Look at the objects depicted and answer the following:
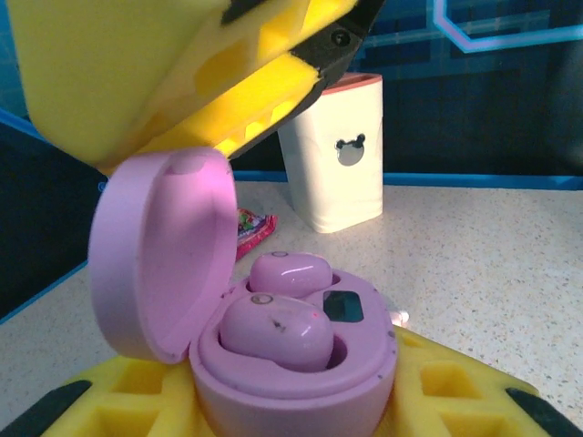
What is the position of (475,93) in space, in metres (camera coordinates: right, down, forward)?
(0.301, -0.204, 0.574)

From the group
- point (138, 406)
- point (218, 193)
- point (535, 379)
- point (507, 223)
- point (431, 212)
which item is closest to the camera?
point (138, 406)

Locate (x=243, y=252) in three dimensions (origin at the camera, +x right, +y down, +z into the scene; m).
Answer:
(-0.067, 0.049, 0.500)

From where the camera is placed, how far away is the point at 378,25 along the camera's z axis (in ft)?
1.92

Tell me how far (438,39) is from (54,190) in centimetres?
65.2

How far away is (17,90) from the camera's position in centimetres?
49.7

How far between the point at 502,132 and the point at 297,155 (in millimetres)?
361

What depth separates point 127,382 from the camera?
0.07 meters

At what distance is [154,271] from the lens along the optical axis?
0.07 meters

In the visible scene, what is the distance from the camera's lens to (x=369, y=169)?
1.644 feet

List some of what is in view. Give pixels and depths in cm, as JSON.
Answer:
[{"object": "cream holder", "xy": [336, 150], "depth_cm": 46.9}, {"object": "raised lid", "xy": [165, 264], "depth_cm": 7.0}, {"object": "purple charging case", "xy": [301, 387], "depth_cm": 5.4}]

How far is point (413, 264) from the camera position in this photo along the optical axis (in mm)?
432

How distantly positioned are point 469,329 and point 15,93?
2.119 feet

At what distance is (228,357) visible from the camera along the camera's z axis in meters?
0.06

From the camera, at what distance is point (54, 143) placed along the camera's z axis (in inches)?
2.48

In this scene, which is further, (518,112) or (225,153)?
(518,112)

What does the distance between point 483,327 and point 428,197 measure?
10.99 inches

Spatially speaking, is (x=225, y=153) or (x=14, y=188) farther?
(x=14, y=188)
